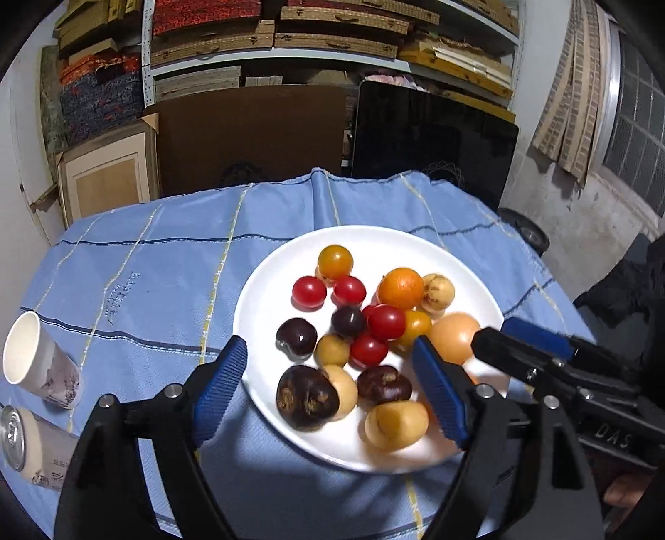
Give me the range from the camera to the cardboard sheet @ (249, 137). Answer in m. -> ~0.939 meters
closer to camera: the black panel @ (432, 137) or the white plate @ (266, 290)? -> The white plate
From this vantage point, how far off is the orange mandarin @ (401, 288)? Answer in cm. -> ~22.1 centimeters
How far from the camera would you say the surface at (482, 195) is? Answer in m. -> ~1.239 meters
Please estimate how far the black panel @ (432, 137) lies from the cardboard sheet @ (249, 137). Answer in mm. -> ~819 millimeters
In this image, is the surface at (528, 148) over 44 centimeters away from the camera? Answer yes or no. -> Yes
